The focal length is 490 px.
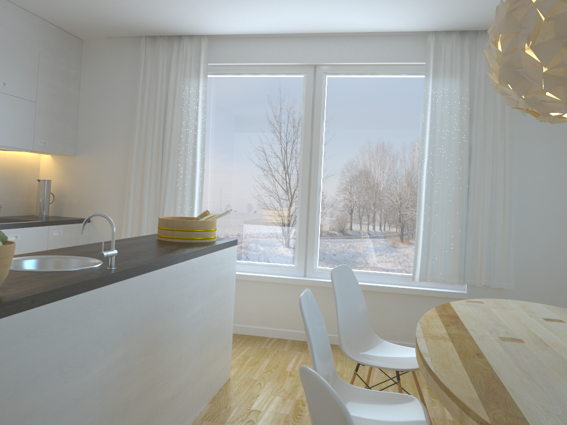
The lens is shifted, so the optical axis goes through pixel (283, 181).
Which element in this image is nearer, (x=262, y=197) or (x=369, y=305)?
(x=369, y=305)

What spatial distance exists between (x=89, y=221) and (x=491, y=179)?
3671 millimetres

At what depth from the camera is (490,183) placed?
397 centimetres

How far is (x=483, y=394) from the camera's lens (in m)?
1.41

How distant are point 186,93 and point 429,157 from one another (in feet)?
7.37

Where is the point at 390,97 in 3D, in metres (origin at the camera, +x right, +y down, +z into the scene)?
(0.95, -0.74, 4.33)

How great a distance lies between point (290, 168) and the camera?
4.48 meters

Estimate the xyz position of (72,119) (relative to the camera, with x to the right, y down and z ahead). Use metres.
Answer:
(-2.04, -0.60, 4.74)

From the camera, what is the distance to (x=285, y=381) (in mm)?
3356

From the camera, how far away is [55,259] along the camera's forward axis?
2.15 metres

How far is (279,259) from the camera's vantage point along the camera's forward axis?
4.47m

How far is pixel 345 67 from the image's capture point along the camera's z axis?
4384 mm

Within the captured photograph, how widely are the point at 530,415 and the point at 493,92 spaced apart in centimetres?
323

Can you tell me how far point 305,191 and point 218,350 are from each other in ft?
5.74

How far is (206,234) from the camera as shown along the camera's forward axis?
10.1ft

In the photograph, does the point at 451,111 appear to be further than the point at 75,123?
No

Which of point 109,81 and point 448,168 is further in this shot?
point 109,81

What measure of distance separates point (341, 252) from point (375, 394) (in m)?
2.35

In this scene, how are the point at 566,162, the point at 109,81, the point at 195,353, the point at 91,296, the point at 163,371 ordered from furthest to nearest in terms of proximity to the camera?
1. the point at 109,81
2. the point at 566,162
3. the point at 195,353
4. the point at 163,371
5. the point at 91,296

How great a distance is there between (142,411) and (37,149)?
2963 mm

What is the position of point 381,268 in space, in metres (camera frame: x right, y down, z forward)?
(0.86, 0.76, 4.29)

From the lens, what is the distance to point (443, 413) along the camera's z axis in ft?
9.74

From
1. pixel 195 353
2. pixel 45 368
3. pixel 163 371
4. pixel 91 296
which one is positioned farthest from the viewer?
pixel 195 353
